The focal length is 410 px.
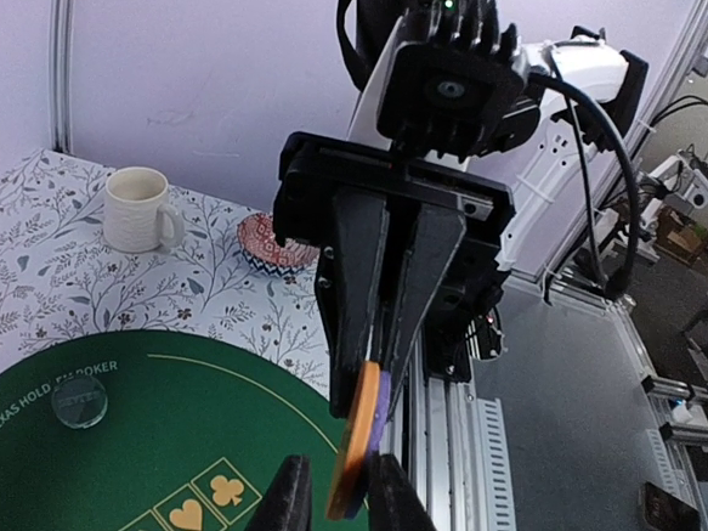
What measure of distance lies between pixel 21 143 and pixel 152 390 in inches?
21.99

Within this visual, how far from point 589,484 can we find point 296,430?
1.330ft

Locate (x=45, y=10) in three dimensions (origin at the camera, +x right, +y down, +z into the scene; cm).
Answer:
(-53.2, -44.5, 48.2)

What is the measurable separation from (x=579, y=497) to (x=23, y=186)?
0.962 m

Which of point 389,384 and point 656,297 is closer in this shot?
point 389,384

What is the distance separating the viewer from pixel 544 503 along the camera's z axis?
0.414 meters

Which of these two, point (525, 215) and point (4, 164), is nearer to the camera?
point (525, 215)

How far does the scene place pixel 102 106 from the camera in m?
0.642

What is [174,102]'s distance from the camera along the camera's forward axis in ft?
2.092

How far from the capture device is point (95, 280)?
1.508 ft

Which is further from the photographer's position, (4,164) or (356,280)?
(4,164)

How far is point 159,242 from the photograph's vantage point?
0.535 m

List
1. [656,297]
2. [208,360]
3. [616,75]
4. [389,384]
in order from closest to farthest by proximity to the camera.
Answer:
[389,384] < [616,75] < [208,360] < [656,297]

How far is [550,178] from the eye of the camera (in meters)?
0.434

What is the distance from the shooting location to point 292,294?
0.560 metres

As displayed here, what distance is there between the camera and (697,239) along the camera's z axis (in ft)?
12.072

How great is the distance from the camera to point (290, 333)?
50.9 cm

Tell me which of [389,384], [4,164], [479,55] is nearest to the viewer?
[479,55]

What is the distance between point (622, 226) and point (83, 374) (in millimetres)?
1103

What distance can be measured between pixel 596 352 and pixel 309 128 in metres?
0.662

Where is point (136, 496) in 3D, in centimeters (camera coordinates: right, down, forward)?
(-19.3, 20.9, 29.7)

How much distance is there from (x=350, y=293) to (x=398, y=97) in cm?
6.4

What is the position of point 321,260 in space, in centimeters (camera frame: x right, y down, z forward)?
(-1.4, -0.2, 18.1)
